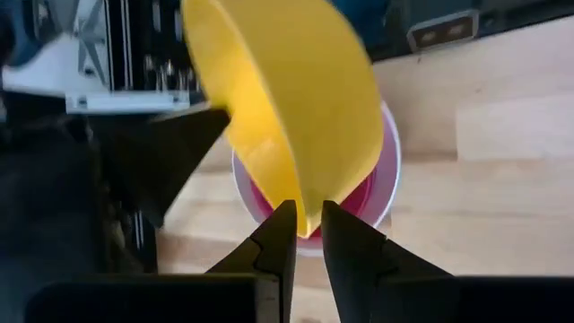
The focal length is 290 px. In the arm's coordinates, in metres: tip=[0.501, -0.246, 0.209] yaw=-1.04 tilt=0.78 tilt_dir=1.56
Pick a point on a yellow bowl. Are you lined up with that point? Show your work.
Yellow bowl: at (287, 99)
Going straight down, the gripper lands at: (316, 215)
Error right in the image ≈ 0.005 m, after correcting for the viewing angle (in raw pixels, the point is left of the landing spot)
Error up in the image ≈ 0.040 m
Image right, in the arm's axes = (cos(yaw), sin(yaw)) = (cos(-1.04), sin(-1.04)) = (0.506, -0.862)
Image up, in the arm's axes = (-sin(yaw), cos(yaw)) = (0.862, 0.506)
Move = error right × image right + error up × image up = 0.005 × (0.506, -0.862) + 0.040 × (0.862, 0.506) = (0.037, 0.016) m
New position = tip + move = (0.501, -0.246) + (0.037, 0.016) = (0.538, -0.230) m
Distance to move = √(0.037² + 0.016²) = 0.040 m
Lined up (within 0.02 m)? 0.040 ≥ 0.02, so no
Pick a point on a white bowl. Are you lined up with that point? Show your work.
White bowl: at (391, 170)
Going straight down, the gripper lands at: (316, 215)
Error right in the image ≈ -0.018 m, after correcting for the viewing angle (in raw pixels, the point is right of the landing spot)
Error up in the image ≈ 0.017 m
Image right, in the arm's axes = (cos(yaw), sin(yaw)) = (cos(-1.04), sin(-1.04)) = (0.506, -0.862)
Image up, in the arm's axes = (-sin(yaw), cos(yaw)) = (0.862, 0.506)
Move = error right × image right + error up × image up = -0.018 × (0.506, -0.862) + 0.017 × (0.862, 0.506) = (0.006, 0.024) m
New position = tip + move = (0.501, -0.246) + (0.006, 0.024) = (0.507, -0.222) m
Distance to move = √(0.006² + 0.024²) = 0.025 m
Lined up (within 0.02 m)? 0.025 ≥ 0.02, so no
